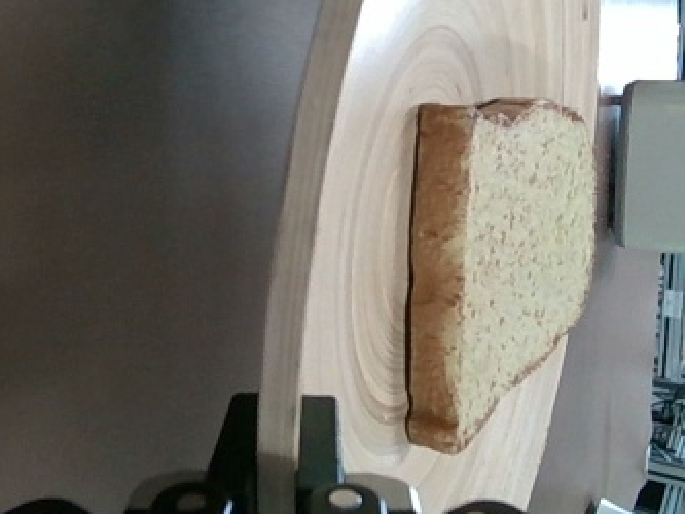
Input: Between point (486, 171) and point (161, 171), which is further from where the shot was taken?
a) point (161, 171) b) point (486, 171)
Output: a
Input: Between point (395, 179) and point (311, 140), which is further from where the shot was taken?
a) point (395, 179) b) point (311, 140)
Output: a
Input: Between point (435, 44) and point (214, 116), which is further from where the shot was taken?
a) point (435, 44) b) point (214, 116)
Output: b
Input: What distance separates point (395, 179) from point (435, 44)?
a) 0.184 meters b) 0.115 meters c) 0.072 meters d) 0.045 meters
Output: d
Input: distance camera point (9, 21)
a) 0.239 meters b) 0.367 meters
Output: a
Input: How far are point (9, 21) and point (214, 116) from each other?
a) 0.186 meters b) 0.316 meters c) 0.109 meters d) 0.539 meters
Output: c
